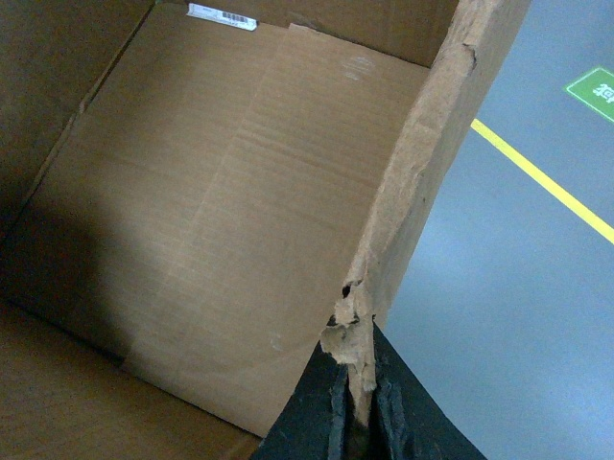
Operator: What distance separates the surface at (x=229, y=373) from the camera?
Robot: 0.255 m
Operator: i need the depth for the surface at (x=314, y=129)
Robot: 0.299 m
Operator: Say how far the surface at (x=229, y=373) is from the surface at (x=406, y=195).
Robot: 0.212 m
